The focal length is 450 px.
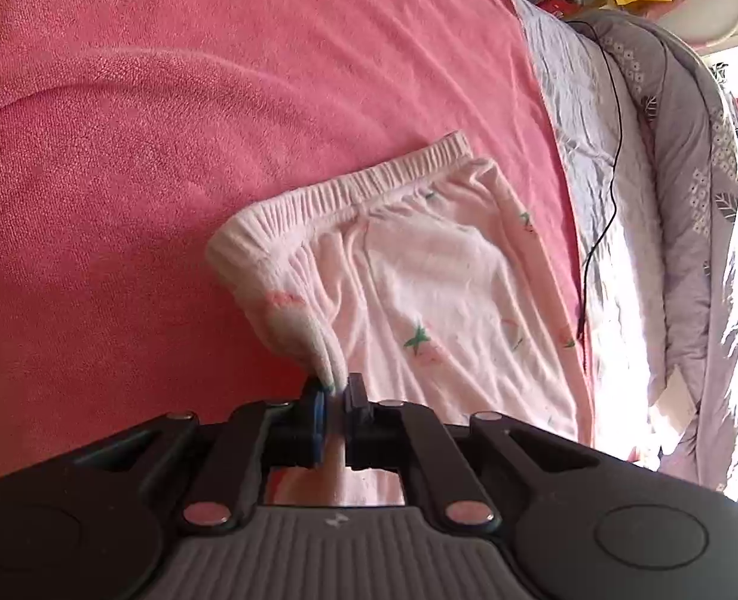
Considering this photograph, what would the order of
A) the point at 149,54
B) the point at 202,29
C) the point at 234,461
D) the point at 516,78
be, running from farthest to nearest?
1. the point at 516,78
2. the point at 202,29
3. the point at 149,54
4. the point at 234,461

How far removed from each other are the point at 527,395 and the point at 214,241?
0.31m

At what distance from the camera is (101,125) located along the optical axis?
0.515ft

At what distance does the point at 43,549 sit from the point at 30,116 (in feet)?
0.57

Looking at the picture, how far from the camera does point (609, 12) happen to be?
2.495ft

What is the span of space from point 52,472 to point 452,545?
68 mm

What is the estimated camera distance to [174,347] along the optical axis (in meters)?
0.18

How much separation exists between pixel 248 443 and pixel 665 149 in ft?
3.46

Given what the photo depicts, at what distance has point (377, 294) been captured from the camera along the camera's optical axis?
10.10 inches

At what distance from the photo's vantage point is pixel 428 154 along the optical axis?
0.913ft

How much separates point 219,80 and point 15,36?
10.4cm

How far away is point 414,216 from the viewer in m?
0.26

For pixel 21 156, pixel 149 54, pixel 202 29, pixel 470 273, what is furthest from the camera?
pixel 470 273

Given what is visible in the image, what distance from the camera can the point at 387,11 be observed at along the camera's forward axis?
27.5 cm

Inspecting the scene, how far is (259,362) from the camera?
20.6 centimetres

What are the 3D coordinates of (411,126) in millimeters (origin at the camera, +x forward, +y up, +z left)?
(293, 120, -31)

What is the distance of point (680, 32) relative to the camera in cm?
155.4

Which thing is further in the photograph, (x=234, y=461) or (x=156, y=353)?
(x=156, y=353)

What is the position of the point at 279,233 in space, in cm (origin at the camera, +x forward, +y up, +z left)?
(20.1, 3.0, 4.1)

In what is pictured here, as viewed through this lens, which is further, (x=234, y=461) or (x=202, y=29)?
(x=202, y=29)

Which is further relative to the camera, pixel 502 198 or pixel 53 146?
pixel 502 198

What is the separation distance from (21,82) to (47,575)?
0.18 metres

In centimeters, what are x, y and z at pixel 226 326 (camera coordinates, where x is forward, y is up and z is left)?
(19.7, -1.3, 6.5)
